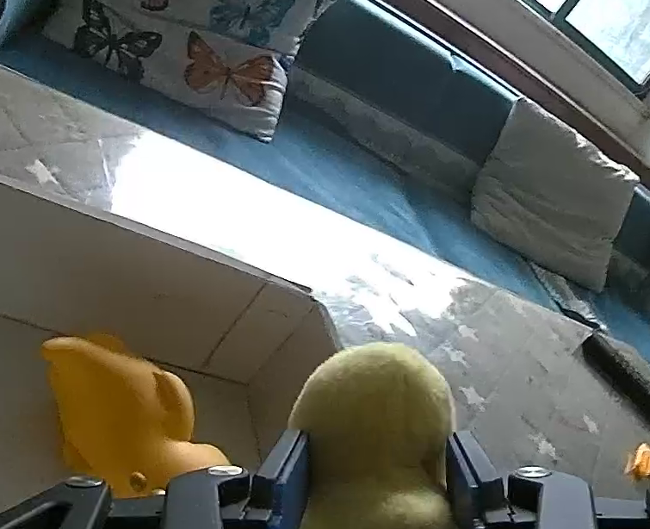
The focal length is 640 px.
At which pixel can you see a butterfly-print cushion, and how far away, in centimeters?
(188,13), 138.9 centimeters

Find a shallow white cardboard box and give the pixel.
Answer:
[58, 220]

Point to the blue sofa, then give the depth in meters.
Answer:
[411, 90], 1.854 meters

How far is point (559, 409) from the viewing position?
1.692ft

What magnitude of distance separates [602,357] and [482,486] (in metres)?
0.61

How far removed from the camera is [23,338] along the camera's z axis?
0.26 m

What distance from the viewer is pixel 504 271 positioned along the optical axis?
1.74 metres

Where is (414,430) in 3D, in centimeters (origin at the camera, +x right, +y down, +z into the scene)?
(1.9, 3.6, 13.5)

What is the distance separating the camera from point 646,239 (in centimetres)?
225.2

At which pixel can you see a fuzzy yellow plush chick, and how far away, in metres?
[377, 461], 0.133 metres

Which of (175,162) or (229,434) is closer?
(229,434)

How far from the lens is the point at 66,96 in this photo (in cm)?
46.2

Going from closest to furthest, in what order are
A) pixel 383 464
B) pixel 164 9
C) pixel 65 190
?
pixel 383 464 → pixel 65 190 → pixel 164 9

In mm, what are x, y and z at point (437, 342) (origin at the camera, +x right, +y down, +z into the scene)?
(88, 61, 492)

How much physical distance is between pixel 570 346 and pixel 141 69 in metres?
1.12

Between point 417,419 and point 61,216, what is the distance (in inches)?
7.05

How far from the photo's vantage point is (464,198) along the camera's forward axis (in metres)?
2.01

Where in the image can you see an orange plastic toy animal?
(119, 413)

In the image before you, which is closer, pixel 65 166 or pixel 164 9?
pixel 65 166

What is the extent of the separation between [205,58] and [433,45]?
0.76 metres

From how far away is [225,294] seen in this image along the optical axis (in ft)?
0.96

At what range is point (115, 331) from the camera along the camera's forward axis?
28.6 cm
